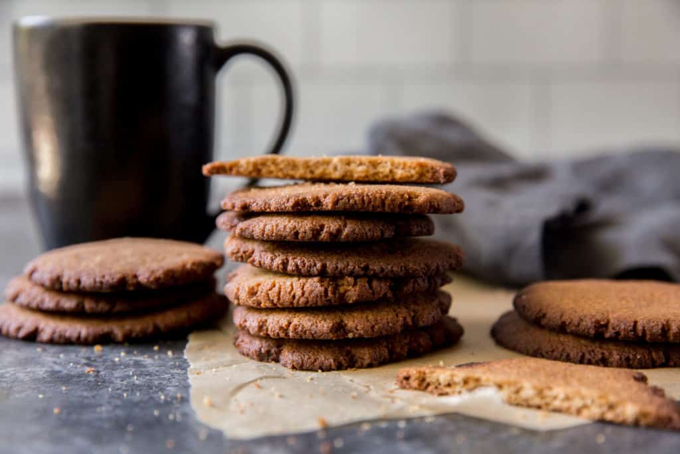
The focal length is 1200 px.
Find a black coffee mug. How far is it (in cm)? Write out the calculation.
Position in the image: (121, 125)
Opposite edges: (89, 239), (152, 23)
Apparent span = √((152 − 89)² + (239 − 23)²) = 225 px
Actual span ≈ 8.8 cm
Distance = focal length × actual span / apparent span = 1200 × 8.8 / 225 = 46.9 cm
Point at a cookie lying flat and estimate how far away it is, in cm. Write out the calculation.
Position in the image: (337, 169)
Opposite edges: (204, 167), (453, 171)
Apparent span = √((453 − 204)² + (171 − 167)²) = 249 px
Actual span ≈ 8.4 cm
Distance = focal length × actual span / apparent span = 1200 × 8.4 / 249 = 40.5 cm
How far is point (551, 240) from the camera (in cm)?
51.3
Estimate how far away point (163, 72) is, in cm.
46.8
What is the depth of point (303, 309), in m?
0.389
